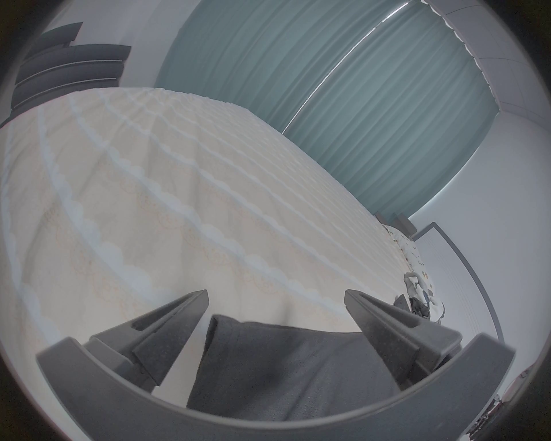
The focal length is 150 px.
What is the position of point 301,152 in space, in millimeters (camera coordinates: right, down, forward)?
(169, -432, 886)

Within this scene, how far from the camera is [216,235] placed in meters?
0.147

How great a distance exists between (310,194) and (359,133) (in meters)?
1.167

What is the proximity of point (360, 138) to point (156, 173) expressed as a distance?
4.886 feet

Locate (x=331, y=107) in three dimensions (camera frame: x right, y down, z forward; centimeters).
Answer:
(48.1, -96.0, 102.3)

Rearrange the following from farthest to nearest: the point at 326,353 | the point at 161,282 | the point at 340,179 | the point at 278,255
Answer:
the point at 340,179 → the point at 278,255 → the point at 326,353 → the point at 161,282

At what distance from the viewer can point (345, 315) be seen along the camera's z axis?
181 millimetres

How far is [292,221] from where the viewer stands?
0.258 meters

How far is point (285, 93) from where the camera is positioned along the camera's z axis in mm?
1031

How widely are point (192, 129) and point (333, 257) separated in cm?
39.1

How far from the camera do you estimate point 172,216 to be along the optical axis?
0.128 meters

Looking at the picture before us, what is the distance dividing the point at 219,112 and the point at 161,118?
33.2 cm

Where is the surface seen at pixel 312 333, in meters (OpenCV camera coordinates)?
(0.037, 0.113, 0.125)

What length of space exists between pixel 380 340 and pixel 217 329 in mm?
100

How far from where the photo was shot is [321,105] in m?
1.035

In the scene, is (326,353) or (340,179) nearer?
(326,353)

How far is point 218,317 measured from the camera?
9.6cm

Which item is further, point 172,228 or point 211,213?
point 211,213

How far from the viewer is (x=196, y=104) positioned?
1.286 feet

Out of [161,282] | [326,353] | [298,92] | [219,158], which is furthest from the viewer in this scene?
[298,92]

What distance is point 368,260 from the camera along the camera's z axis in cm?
38.5

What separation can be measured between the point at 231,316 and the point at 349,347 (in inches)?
6.15

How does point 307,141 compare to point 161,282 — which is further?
point 307,141
